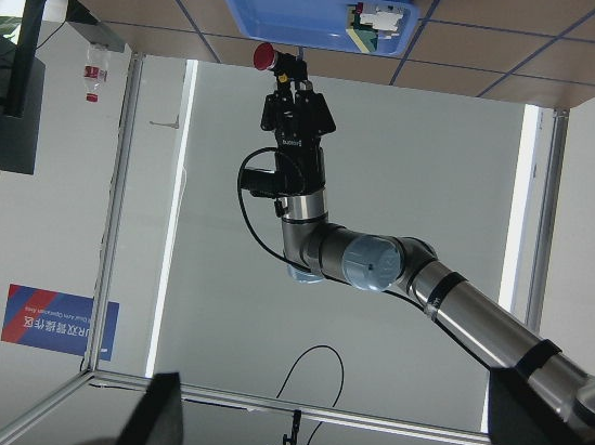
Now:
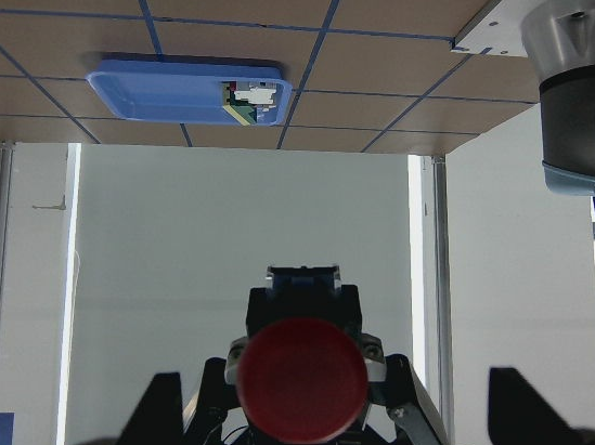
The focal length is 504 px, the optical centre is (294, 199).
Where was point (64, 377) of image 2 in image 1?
[164, 280]
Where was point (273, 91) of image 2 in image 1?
[400, 17]
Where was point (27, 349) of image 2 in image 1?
[135, 250]
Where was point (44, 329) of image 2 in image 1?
[151, 235]
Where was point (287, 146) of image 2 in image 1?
[401, 83]
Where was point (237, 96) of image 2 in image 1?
[362, 20]
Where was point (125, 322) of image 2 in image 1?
[221, 239]
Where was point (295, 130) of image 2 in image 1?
[412, 65]
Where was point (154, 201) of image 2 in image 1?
[259, 130]
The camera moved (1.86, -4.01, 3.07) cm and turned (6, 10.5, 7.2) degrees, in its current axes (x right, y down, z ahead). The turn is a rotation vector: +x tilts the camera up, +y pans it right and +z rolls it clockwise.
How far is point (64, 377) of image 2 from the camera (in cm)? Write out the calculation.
In image 1: (164, 280)
Lens distortion: small
Corrected for the turn = (164, 280) rotated by (-6, -10.5, -7.2) degrees = (71, 366)
Shift in y = 366 - 377 = -11 px
Pixels from centre = 366 - 199 = 167 px
Depth = (focal length * move down - pixels from centre * move ahead) / shift = (504 * (-4.01) - 167 * 3.07) / (-11) = (-2021.04 - 512.69) / (-11) = -2533.73 / (-11) = 230.3 cm
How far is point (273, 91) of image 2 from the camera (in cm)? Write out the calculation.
In image 1: (400, 17)
Lens distortion: small
Corrected for the turn = (400, 17) rotated by (-6, -10.5, -7.2) degrees = (285, 72)
Shift in y = 72 - 91 = -19 px
Pixels from centre = 72 - 199 = -127 px
Depth = (focal length * move down - pixels from centre * move ahead) / shift = (504 * (-4.01) - (-127) * 3.07) / (-19) = (-2021.04 - (-389.89)) / (-19) = -1631.15 / (-19) = 85.9 cm
